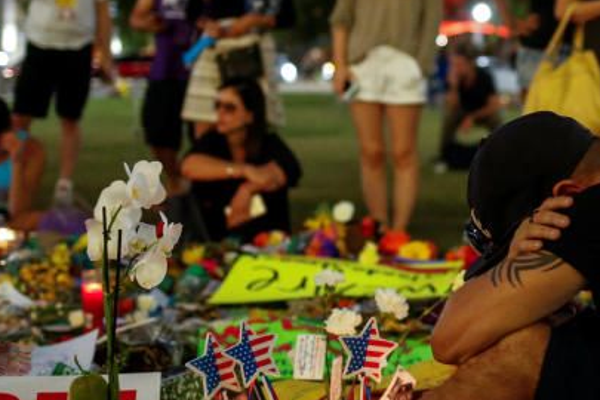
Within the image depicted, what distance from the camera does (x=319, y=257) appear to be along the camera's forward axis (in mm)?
7368

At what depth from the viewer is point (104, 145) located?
17.5 meters

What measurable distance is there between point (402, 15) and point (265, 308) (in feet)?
8.10

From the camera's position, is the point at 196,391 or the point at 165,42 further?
the point at 165,42

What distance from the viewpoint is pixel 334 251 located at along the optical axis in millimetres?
7487

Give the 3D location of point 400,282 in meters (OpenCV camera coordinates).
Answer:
(0.43, 0.35, 6.68)

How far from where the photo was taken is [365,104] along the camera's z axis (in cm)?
846

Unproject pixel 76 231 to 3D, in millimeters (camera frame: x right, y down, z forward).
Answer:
(-1124, 157, 7986)

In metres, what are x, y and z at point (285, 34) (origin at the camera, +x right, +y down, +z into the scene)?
(-0.73, -8.11, 76.69)

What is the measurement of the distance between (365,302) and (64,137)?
427cm

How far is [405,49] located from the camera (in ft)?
27.6

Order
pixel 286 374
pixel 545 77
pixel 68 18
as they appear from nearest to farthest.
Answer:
pixel 286 374
pixel 545 77
pixel 68 18

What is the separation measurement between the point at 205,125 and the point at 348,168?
5730mm

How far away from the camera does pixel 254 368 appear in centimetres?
387

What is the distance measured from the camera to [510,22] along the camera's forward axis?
30.0 feet

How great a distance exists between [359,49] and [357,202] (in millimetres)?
2819

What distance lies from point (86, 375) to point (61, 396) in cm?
35

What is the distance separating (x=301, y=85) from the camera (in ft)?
164

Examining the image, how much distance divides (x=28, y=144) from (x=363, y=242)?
94.9 inches

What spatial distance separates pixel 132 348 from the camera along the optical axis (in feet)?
16.3

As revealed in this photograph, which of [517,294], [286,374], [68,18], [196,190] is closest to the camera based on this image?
[517,294]

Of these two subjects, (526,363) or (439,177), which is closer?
(526,363)

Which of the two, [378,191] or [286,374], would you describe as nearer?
[286,374]
